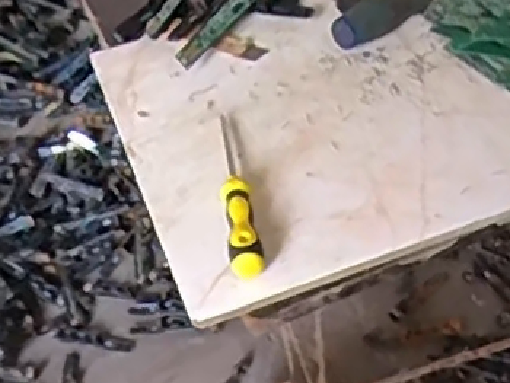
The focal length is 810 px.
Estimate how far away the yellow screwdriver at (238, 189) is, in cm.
56.6
